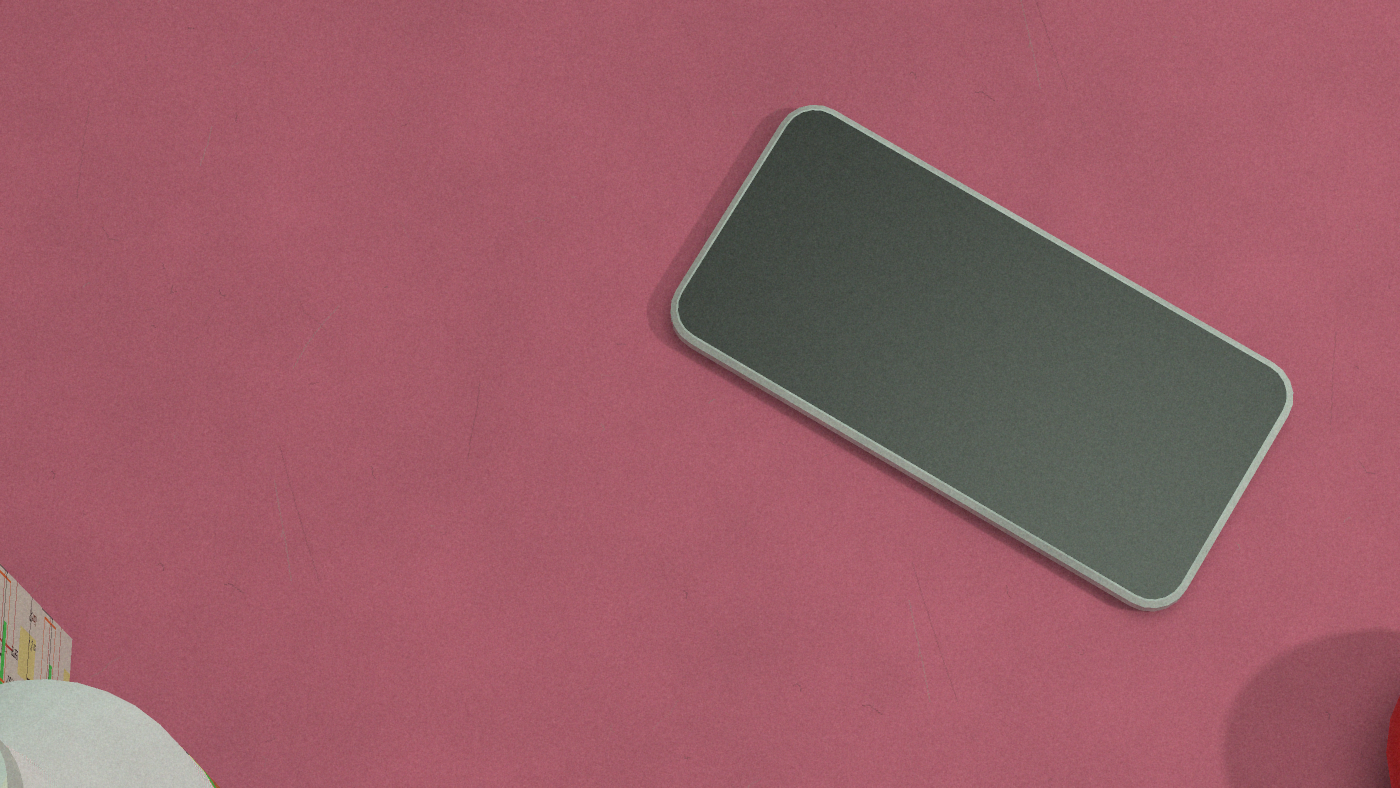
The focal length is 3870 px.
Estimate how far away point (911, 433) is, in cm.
100.5
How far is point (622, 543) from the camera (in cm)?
100.7
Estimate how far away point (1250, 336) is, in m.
1.019
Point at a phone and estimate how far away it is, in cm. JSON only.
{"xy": [982, 357], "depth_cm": 101.0}
